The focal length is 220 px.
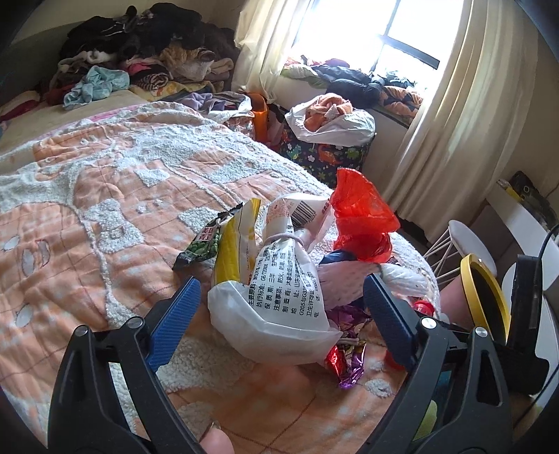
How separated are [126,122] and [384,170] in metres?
1.38

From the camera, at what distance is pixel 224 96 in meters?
1.22

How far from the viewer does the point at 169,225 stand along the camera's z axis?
0.20m

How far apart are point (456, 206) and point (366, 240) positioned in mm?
1283

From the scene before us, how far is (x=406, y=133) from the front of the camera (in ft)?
3.35

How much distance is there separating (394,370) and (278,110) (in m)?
1.67

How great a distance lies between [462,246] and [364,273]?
764mm

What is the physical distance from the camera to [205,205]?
0.807 ft

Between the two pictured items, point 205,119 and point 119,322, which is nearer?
point 119,322

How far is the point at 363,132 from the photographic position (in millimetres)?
959

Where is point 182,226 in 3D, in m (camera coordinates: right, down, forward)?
(-0.101, 0.004, 0.210)

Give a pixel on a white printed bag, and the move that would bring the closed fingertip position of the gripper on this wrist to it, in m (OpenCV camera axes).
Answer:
(283,297), offset (0.003, 0.005, -0.021)

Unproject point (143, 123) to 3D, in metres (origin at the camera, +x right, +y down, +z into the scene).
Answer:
(-0.323, -0.236, 0.396)

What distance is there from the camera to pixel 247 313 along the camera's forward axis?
0.10 metres

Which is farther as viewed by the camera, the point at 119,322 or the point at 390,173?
the point at 390,173

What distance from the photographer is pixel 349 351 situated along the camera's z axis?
141 millimetres

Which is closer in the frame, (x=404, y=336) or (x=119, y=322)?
(x=404, y=336)

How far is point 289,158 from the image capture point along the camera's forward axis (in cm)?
118.9
